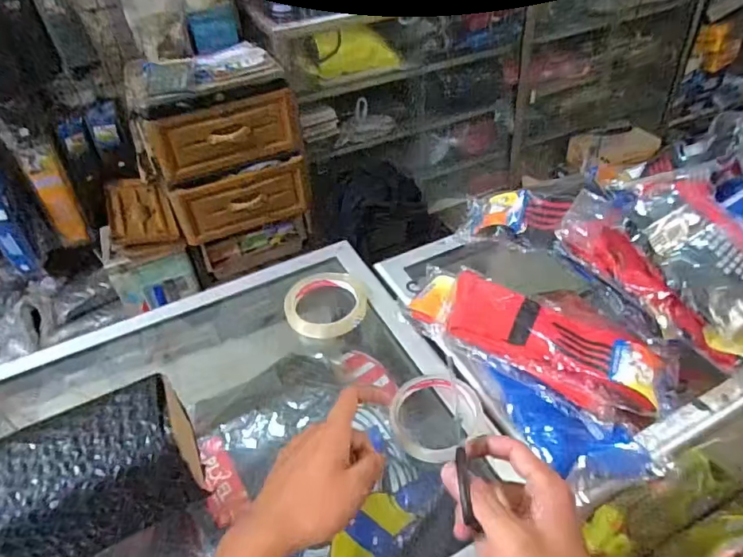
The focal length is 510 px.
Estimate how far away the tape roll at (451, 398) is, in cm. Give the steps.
Edges: (388, 419), (484, 419)
Actual span ≈ 9.5 cm
Span in the image = 484 − 388 = 96 px
Distance = focal length × actual span ÷ span in the image = 510 × 9.5 ÷ 96 = 50.5 cm
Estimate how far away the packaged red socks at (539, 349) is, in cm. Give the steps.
Edges: (429, 282), (664, 407)
Actual span ≈ 29.2 cm
Span in the image = √((664 − 429)² + (407 − 282)²) = 266 px
Distance = focal length × actual span ÷ span in the image = 510 × 29.2 ÷ 266 = 56.0 cm
